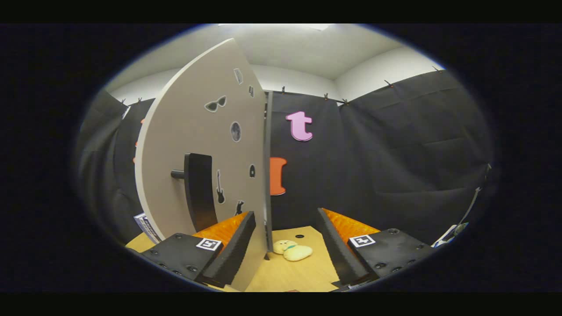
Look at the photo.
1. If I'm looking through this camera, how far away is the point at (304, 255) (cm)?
61.6 centimeters
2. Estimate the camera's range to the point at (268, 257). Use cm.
61.5 centimeters
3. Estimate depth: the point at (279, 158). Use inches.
37.3 inches
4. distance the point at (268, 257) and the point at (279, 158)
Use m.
0.707 meters
